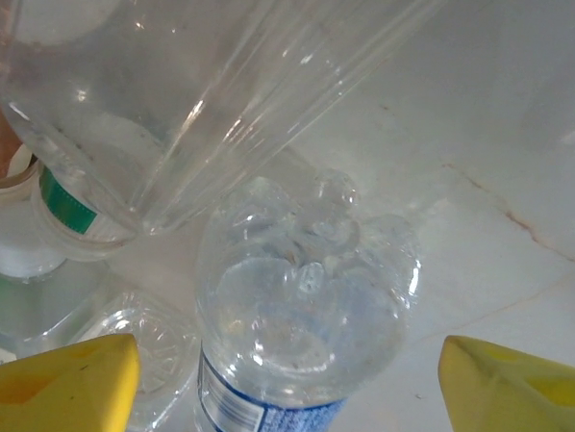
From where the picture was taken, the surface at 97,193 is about 107 mm away.
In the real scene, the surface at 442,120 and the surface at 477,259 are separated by 48 mm, point to point.
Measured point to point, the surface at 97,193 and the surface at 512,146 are 114 mm apart.
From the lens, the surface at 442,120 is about 103 mm away.
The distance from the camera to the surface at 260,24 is 106 mm.
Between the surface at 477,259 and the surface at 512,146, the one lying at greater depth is the surface at 477,259.
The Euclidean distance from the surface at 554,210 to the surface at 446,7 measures 62 mm.
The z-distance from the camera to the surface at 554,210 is 105 mm.
